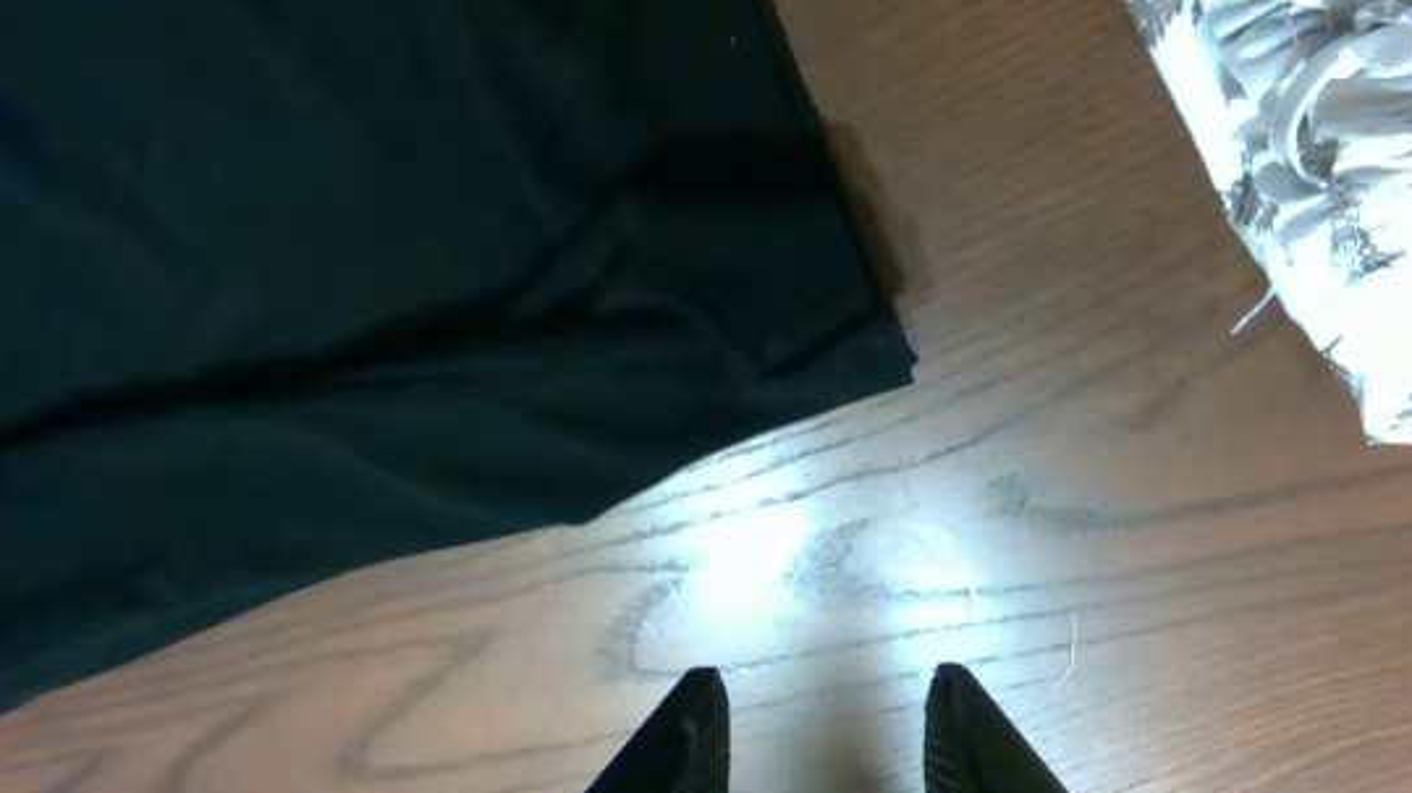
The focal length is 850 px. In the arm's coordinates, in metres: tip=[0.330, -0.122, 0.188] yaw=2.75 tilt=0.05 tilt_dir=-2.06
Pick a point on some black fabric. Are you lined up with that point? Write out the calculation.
Black fabric: at (436, 268)
Where the gripper would land: (828, 303)
Gap right in the picture ~ -0.129 m
Gap up in the picture ~ 0.011 m
Picture right, in the arm's axes = (cos(yaw), sin(yaw)) = (cos(2.75), sin(2.75)) = (-0.924, 0.382)
Picture up, in the arm's axes = (-sin(yaw), cos(yaw)) = (-0.382, -0.924)
Move = gap right * picture right + gap up * picture up = -0.129 * (-0.924, 0.382) + 0.011 * (-0.382, -0.924) = (0.115, -0.059) m
Goal = tip + move = (0.330, -0.122) + (0.115, -0.059) = (0.445, -0.181) m
Length of the move = sqrt(0.115**2 + (-0.059)**2) = 0.129 m
Lined up (within 0.02 m)? 0.129 >= 0.02, so no
